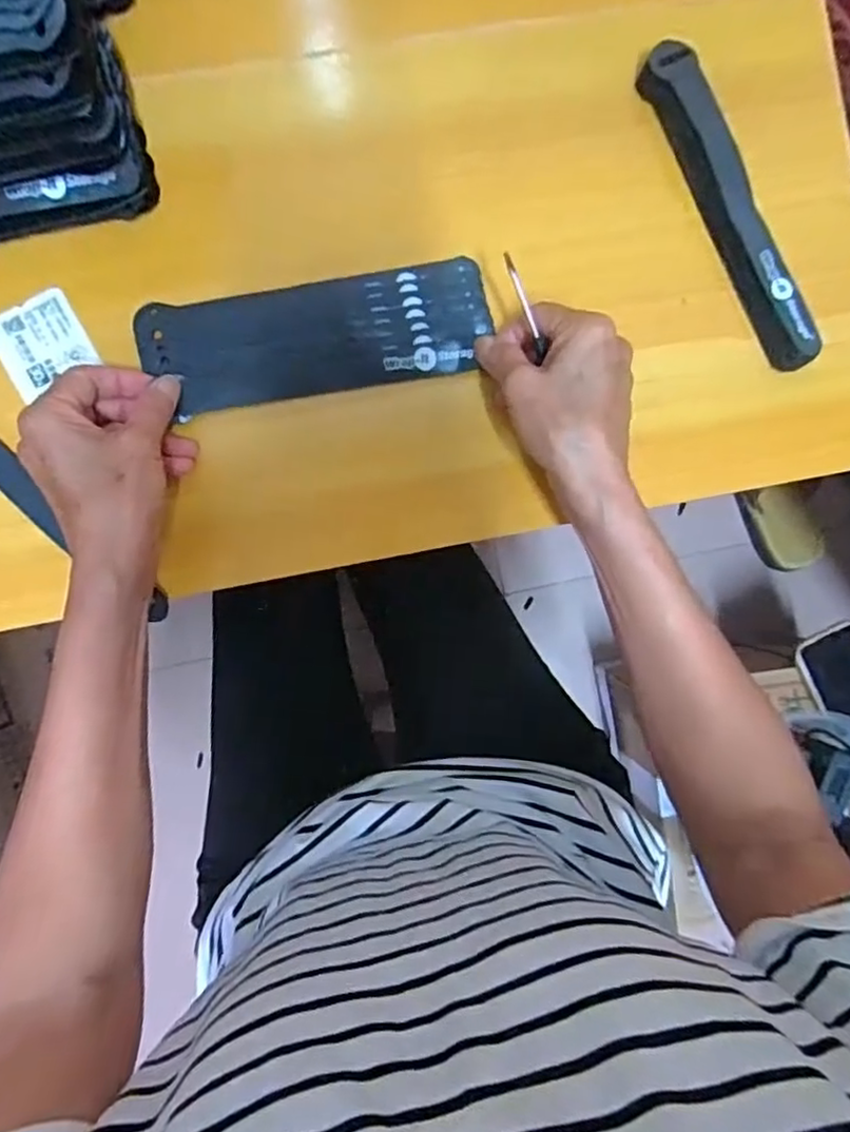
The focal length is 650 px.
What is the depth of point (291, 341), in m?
0.376
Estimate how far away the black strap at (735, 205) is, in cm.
38.8
